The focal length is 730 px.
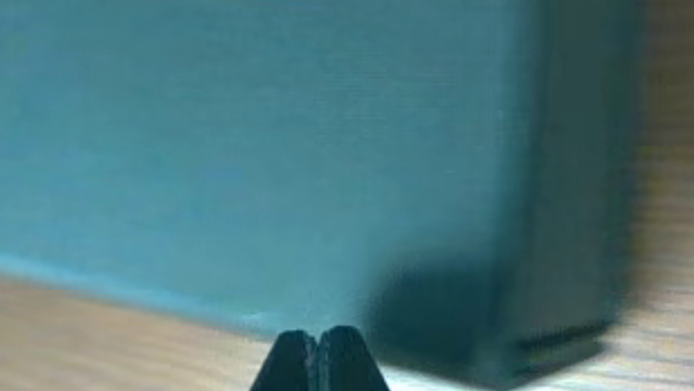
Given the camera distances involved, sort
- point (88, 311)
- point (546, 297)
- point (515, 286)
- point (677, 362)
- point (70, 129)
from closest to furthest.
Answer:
point (515, 286), point (546, 297), point (70, 129), point (677, 362), point (88, 311)

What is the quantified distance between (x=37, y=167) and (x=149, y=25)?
0.04 m

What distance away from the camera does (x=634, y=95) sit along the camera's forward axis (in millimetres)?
179

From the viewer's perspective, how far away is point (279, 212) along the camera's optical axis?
11.6 centimetres

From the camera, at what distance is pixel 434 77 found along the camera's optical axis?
0.11 meters

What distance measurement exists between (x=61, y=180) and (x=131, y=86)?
0.02 metres

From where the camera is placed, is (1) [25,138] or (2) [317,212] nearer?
(2) [317,212]

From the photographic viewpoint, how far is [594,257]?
0.16 metres

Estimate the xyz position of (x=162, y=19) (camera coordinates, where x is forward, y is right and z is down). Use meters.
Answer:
(0.133, -0.035, -0.033)

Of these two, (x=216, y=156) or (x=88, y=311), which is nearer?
(x=216, y=156)

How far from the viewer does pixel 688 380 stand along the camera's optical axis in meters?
0.17

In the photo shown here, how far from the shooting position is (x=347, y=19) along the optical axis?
114 millimetres

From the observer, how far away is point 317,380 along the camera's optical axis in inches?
3.22

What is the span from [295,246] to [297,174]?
1.1cm

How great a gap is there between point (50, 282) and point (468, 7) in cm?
9.4

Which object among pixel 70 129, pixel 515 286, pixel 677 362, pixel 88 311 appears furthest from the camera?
pixel 88 311

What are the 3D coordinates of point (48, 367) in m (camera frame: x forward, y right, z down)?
(0.268, -0.109, 0.062)

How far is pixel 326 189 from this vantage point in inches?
4.41

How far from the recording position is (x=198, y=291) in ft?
0.40

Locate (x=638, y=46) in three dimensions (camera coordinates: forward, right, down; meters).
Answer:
(0.181, 0.072, -0.037)

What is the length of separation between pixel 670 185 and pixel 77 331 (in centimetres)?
20.0
